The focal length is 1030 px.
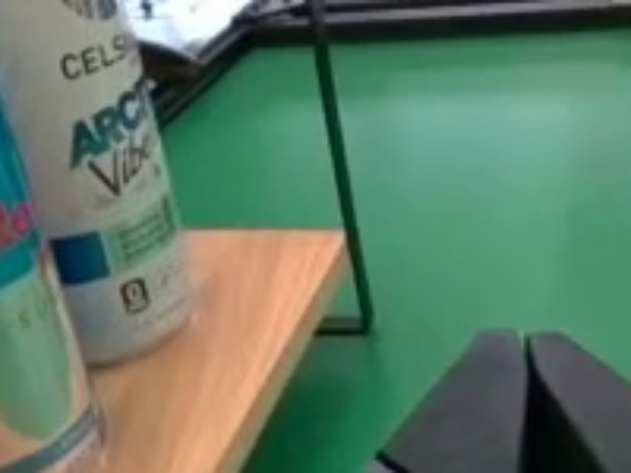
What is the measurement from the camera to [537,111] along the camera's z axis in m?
0.61

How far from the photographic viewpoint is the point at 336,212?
1.760 ft

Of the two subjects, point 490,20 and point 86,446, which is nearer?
point 86,446

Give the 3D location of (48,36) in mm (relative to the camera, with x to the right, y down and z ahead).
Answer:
(-75, -58, 300)

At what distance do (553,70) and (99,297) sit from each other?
0.42m

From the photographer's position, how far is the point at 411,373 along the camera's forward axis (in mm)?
395

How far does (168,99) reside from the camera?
0.72 m

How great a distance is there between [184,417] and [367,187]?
0.26m

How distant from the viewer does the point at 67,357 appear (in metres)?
0.29

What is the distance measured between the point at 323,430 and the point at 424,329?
0.231ft

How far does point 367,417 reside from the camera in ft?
1.23

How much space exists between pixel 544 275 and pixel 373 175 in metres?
0.15

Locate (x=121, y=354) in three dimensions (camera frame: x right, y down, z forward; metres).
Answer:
(-0.063, 0.039, 0.348)

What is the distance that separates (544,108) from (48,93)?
381 millimetres

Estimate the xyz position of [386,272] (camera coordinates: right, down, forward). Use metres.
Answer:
(0.034, 0.016, 0.470)

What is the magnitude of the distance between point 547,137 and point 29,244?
14.62 inches

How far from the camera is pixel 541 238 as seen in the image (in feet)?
1.55

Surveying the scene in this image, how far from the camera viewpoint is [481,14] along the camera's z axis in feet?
2.53

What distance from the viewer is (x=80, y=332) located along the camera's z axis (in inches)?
13.55
